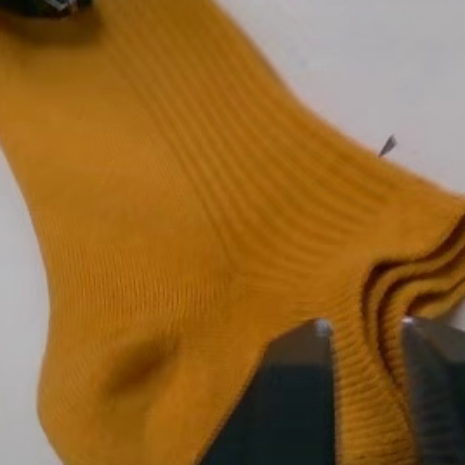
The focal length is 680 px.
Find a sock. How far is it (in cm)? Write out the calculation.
Location: (205, 216)
Edges: (46, 432), (305, 108)
Apparent size = sqrt((305 - 46)^2 + (432 - 108)^2) = 415 px
Real size: about 9.8 cm
Distance from the camera = focal length * real size / apparent size = 680 * 9.8 / 415 = 16.1 cm
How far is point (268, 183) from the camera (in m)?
0.165
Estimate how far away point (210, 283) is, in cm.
15.2
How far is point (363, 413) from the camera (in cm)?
12.6
